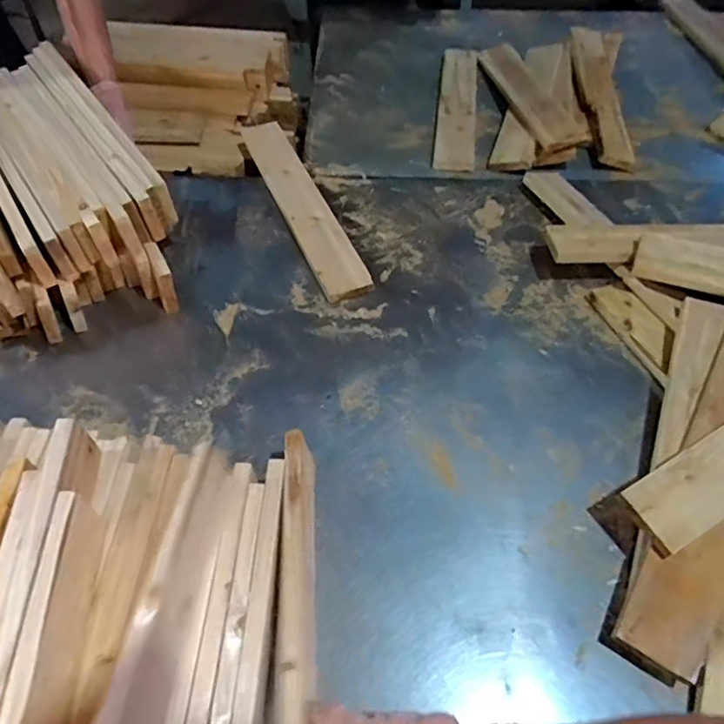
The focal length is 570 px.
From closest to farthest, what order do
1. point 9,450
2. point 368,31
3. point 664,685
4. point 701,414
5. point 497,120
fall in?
point 664,685
point 9,450
point 701,414
point 497,120
point 368,31

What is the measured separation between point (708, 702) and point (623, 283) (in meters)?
0.625

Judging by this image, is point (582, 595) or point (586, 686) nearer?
point (586, 686)

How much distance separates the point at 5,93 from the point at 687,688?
1.374 metres

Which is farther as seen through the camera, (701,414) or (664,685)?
(701,414)

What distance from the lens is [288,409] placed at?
2.671 feet

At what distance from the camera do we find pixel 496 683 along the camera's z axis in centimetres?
60.1

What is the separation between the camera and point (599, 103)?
4.380 feet

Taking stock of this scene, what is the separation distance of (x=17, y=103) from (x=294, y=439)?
83.9 cm

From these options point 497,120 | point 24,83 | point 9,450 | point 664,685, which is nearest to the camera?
point 664,685

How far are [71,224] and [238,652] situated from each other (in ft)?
2.040

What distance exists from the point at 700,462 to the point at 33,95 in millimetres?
1221

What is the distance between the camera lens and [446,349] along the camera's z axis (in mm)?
877

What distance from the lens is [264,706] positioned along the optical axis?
523mm

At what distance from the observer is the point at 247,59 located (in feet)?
4.588

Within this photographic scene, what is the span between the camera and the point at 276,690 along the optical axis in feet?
1.732

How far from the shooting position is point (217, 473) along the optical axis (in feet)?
1.991

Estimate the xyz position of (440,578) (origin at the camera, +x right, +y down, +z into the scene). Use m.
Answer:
(0.092, 0.253, 0.662)

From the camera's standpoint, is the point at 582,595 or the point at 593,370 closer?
the point at 582,595

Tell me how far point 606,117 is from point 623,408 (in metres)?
0.812

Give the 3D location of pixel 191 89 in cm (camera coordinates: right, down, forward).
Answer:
(-41.5, -66.5, 137.9)

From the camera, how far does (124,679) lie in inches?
16.71

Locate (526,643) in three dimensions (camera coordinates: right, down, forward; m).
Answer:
(0.181, 0.310, 0.623)
